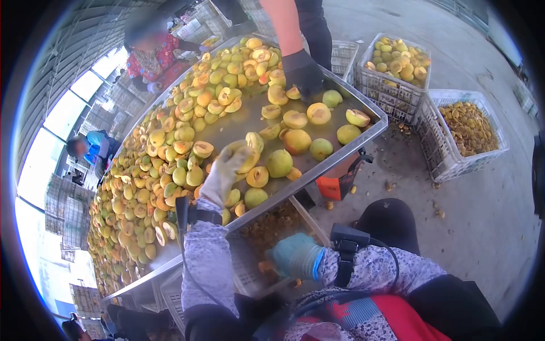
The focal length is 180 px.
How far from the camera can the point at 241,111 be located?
61.3 cm

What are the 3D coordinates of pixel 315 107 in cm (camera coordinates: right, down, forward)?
(9.2, -18.2, 43.1)

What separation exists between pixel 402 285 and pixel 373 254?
8.4cm

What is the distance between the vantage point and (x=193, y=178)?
0.475 meters

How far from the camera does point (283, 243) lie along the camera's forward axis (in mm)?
320

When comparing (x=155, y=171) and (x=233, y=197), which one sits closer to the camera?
(x=233, y=197)

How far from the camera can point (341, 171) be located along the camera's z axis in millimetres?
737

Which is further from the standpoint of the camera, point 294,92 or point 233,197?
point 294,92

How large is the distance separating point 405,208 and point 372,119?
23.5 centimetres

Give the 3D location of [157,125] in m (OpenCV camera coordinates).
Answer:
(-0.742, -0.304, 0.834)

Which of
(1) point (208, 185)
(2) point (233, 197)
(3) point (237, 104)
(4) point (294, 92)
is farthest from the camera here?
(3) point (237, 104)

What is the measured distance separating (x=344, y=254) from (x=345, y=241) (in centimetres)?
2.1

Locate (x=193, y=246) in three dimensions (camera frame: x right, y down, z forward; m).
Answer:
(-0.159, 0.129, 0.272)

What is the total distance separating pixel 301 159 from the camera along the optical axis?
0.432 meters

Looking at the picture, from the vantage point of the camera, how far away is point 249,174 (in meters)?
0.432

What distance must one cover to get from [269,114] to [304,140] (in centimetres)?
14.8

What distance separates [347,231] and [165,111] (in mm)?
1099

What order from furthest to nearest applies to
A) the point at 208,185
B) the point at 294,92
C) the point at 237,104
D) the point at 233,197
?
the point at 237,104 > the point at 294,92 > the point at 233,197 > the point at 208,185

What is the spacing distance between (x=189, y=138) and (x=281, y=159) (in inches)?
16.50

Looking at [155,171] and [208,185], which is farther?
[155,171]

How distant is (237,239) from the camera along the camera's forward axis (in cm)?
77.7

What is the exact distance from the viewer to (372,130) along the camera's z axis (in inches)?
13.47

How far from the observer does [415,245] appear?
0.858 feet
